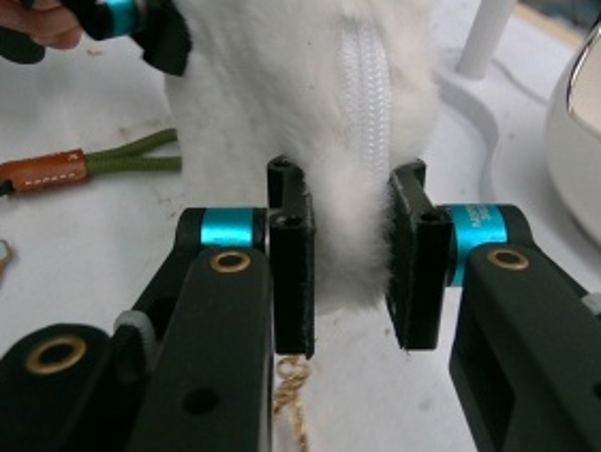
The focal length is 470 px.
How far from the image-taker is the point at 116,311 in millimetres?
188

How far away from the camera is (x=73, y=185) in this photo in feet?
0.757

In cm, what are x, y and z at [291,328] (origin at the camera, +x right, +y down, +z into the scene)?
(-0.2, 2.0, 9.1)

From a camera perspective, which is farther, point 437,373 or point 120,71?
point 120,71

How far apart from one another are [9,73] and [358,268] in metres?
0.292

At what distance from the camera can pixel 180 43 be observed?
0.155 metres

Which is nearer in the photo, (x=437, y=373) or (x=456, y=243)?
(x=456, y=243)

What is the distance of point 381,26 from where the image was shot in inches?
3.88

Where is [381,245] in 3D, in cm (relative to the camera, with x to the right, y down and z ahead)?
(1.7, 0.4, 9.8)

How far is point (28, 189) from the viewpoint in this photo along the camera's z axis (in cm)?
21.7

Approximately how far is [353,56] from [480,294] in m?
0.055

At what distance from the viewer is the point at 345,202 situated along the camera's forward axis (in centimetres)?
9.6

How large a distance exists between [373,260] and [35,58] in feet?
0.821

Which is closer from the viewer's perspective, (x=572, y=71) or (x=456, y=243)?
(x=456, y=243)

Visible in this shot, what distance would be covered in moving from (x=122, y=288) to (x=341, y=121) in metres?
0.138

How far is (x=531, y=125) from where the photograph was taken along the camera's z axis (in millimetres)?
279

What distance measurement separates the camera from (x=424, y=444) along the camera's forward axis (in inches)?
6.46

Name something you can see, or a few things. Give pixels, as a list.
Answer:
- olive cord [133,153]
